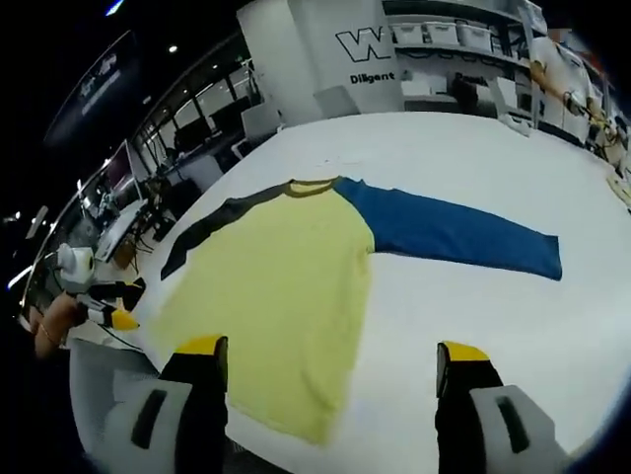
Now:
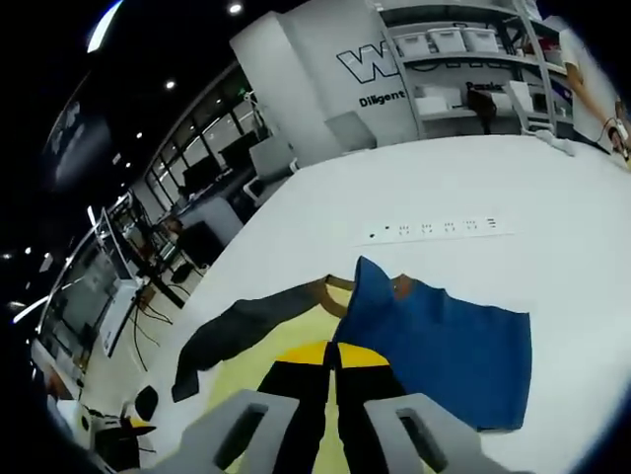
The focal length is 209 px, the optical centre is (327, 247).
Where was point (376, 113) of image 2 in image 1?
[364, 90]
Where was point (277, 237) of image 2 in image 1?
[260, 168]
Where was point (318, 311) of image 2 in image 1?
[283, 197]
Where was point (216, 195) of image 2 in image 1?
[204, 153]
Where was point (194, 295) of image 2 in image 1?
[188, 212]
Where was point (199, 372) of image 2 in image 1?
[188, 251]
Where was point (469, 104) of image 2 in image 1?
[452, 91]
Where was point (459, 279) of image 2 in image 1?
[379, 179]
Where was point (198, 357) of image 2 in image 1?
[189, 241]
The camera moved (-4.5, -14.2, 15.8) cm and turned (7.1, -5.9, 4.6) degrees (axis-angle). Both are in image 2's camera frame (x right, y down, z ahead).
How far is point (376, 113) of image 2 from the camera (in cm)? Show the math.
Match in image 1: (364, 90)
Lens distortion: too large to triangulate
Depth by eye ≈ 197.6 cm
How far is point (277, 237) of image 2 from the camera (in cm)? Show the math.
Match in image 1: (260, 168)
Lens distortion: too large to triangulate
Depth by eye ≈ 53.0 cm
